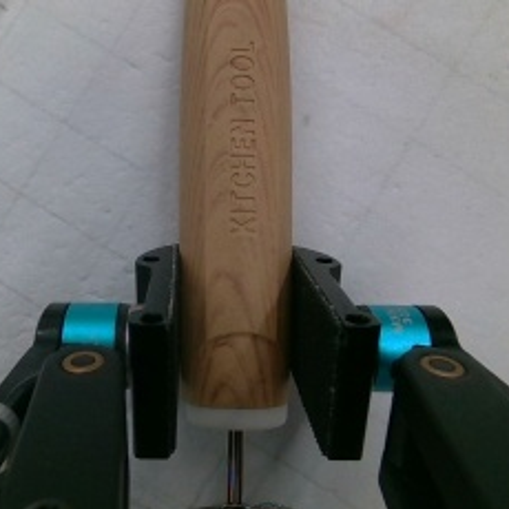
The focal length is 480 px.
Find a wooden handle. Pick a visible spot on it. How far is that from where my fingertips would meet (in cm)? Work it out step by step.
Where the fingertips would meet: pixel (229, 297), depth: about 11.4 cm
Wooden handle: pixel (235, 220), depth: about 8.5 cm
Forward = object depth - fingertip depth = 8.5 - 11.4 = -2.9 cm
Right of the fingertips: about -0.1 cm
Down from the fingertips: about -1.5 cm
Straight-line distance = sqrt(forward^2 + right^2 + down^2) = sqrt((-2.9)^2 + (-0.1)^2 + (-1.5)^2) = 3.3 cm
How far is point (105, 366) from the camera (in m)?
0.07
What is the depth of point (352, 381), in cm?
7.0
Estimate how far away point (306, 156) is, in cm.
11.0
